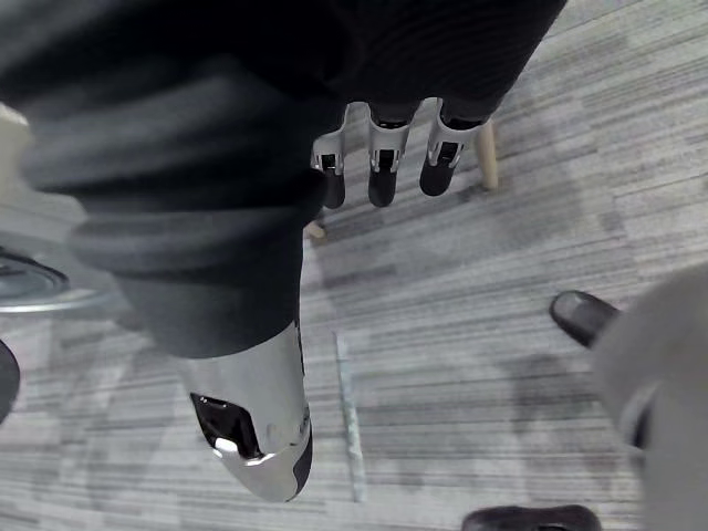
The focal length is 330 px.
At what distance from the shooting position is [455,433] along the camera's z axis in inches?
22.15

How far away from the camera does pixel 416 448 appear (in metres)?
0.585

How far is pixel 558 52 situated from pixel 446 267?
422mm

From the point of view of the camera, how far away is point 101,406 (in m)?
0.975

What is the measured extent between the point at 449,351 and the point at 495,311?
10.3cm

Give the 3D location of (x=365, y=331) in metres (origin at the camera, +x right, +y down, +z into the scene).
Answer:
(0.040, 0.105, 0.655)

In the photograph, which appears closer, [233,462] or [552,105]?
[233,462]

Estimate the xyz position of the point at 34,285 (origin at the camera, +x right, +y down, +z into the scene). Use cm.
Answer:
(-38.3, 1.0, 40.6)

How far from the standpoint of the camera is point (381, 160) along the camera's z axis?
0.525 ft

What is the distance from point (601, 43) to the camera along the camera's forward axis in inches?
21.77

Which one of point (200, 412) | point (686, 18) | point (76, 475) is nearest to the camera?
point (200, 412)

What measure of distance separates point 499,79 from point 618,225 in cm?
59.3

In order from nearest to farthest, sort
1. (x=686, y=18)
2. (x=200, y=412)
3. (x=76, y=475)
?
(x=200, y=412)
(x=686, y=18)
(x=76, y=475)

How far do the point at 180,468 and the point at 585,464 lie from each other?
2.735 ft

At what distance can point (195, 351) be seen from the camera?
55 mm

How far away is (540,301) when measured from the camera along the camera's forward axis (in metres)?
0.538

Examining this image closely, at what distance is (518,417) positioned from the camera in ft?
1.733

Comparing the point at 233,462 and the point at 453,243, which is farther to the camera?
the point at 453,243

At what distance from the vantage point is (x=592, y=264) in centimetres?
51.6

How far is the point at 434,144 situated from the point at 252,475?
143mm

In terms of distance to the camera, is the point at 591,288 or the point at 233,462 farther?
the point at 591,288

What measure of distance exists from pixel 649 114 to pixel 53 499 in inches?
69.04

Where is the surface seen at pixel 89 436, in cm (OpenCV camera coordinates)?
(-76.1, 47.1, 97.9)
